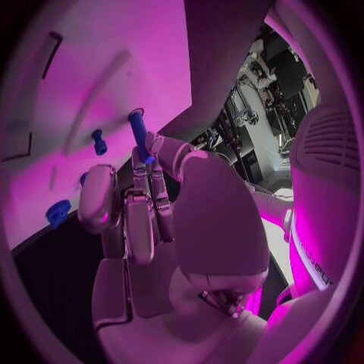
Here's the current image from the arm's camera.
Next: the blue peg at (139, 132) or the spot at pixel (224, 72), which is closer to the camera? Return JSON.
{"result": "blue peg at (139, 132)"}
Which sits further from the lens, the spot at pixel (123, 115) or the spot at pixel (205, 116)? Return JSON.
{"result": "spot at pixel (205, 116)"}
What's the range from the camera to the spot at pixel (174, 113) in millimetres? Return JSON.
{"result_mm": 184}
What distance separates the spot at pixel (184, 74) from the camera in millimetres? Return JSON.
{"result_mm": 103}
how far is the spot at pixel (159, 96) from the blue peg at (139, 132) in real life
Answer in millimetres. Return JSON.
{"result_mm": 50}
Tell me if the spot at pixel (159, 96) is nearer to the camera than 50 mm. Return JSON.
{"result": false}
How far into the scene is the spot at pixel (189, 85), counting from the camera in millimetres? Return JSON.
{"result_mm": 128}
